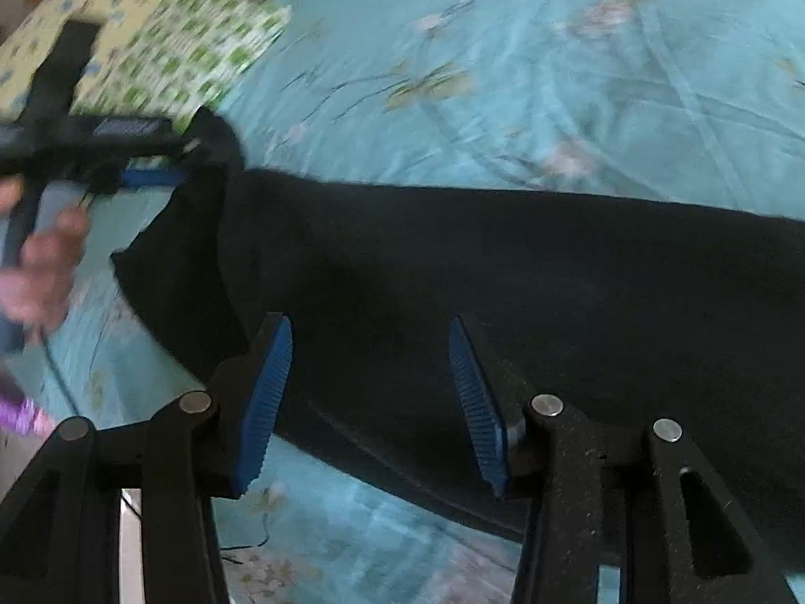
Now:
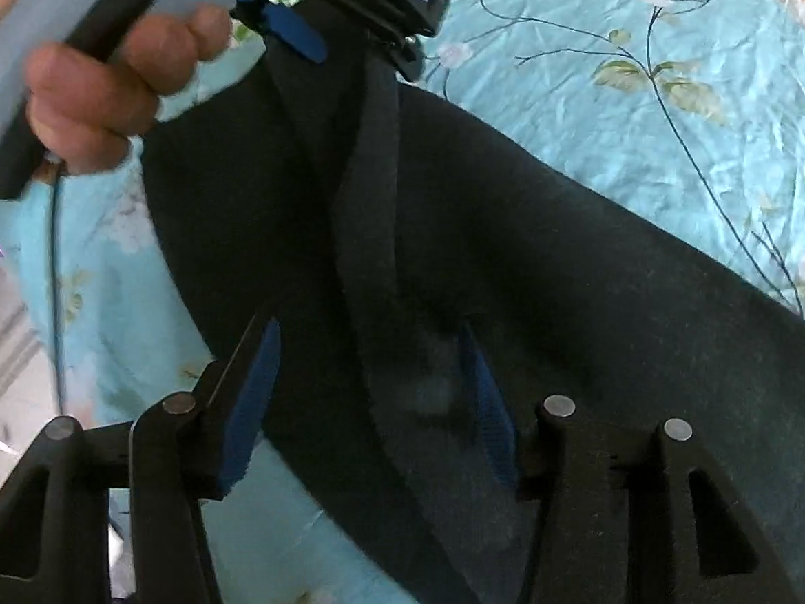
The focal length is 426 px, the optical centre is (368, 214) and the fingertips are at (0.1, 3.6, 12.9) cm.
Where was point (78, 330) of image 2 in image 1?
[105, 408]
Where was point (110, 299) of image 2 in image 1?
[122, 376]
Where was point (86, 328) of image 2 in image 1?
[110, 401]
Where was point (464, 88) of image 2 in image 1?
[303, 155]
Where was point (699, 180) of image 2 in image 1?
[451, 143]
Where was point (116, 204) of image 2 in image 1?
[108, 317]
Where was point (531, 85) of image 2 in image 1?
[343, 133]
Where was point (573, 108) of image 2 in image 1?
[369, 136]
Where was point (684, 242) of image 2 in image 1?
[441, 188]
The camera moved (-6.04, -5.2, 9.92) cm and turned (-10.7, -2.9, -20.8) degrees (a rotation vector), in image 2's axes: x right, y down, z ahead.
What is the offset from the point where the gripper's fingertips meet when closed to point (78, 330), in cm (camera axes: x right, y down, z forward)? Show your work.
Same point in image 1: (105, 408)
Lens distortion: large, but it has little effect on this depth
Without the rotation = (105, 408) rotated by (10.7, 2.9, 20.8) degrees = (110, 224)
Shift in y = 224 - 330 = -106 px
Pixels from centre = 224 - 214 = 10 px
Depth = (focal length * move down - pixels from centre * move ahead) / shift = (426 * (-5.2) - 10 * 9.92) / (-106) = (-2215.2 - 99.2) / (-106) = -2314.4 / (-106) = 21.8 cm
Right of the camera ≈ -18.6 cm
Down from the camera ≈ 7.5 cm
From the fingertips = (right, down, depth) - fingertips = (-18.6, 7.5, 21.8) - (0.1, 3.6, 12.9) = (-18.7, 3.9, 8.9) cm
Between the fingers? no
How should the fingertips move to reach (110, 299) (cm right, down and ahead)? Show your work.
Same point in image 1: (122, 376)
Lens distortion: large, but it has little effect on this depth
Without the rotation = (122, 376) rotated by (10.7, 2.9, 20.8) degrees = (132, 202)
Shift in y = 202 - 299 = -97 px
Pixels from centre = 202 - 214 = -12 px
Depth = (focal length * move down - pixels from centre * move ahead) / shift = (426 * (-5.2) - (-12) * 9.92) / (-97) = (-2215.2 - (-119.04)) / (-97) = -2096.16 / (-97) = 21.6 cm
Right of the camera ≈ -15.4 cm
Down from the camera ≈ 5.1 cm
From the fingertips = (right, down, depth) - fingertips = (-15.4, 5.1, 21.6) - (0.1, 3.6, 12.9) = (-15.5, 1.5, 8.7) cm
Between the fingers? no
